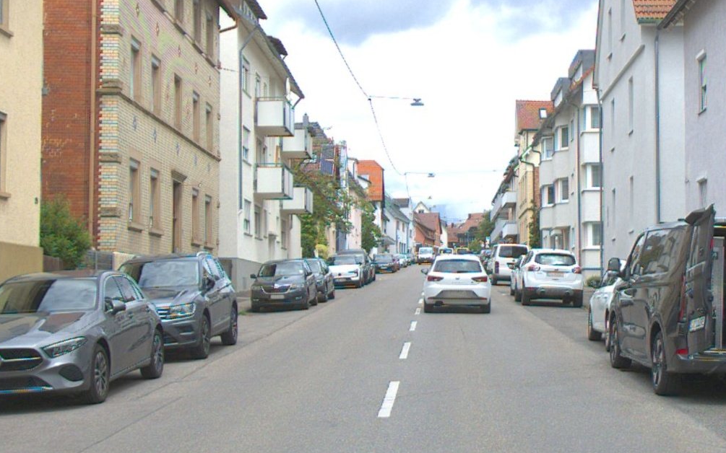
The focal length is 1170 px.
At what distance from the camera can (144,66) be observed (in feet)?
107

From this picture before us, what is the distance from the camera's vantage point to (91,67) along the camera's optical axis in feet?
98.6

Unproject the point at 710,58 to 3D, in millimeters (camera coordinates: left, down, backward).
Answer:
(-8538, -3956, -28223)

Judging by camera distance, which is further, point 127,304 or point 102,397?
point 127,304

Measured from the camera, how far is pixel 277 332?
2500 centimetres

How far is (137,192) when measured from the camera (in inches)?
1265

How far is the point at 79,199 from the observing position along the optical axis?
29.9 metres

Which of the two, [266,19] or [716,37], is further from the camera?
[266,19]

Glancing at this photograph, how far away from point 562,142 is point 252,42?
65.2ft

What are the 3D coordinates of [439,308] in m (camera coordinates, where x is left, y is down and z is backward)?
(-2.07, 2.13, -31.53)

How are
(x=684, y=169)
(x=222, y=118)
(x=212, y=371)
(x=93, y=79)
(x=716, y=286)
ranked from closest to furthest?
(x=716, y=286), (x=212, y=371), (x=93, y=79), (x=684, y=169), (x=222, y=118)

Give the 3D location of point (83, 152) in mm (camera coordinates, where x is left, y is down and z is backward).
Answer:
(6988, -1757, -29975)

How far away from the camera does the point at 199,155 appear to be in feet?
130

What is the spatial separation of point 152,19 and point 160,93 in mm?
2200

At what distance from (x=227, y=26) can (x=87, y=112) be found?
1865 cm

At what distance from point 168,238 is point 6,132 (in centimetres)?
1273

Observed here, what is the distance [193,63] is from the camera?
128 feet

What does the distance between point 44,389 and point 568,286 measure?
23.9 meters

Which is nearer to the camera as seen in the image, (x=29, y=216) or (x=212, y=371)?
(x=212, y=371)

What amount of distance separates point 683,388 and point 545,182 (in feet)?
193

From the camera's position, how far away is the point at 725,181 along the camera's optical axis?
26.7 metres

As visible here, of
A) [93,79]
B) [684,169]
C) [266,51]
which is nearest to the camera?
[93,79]

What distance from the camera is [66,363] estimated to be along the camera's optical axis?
1260cm
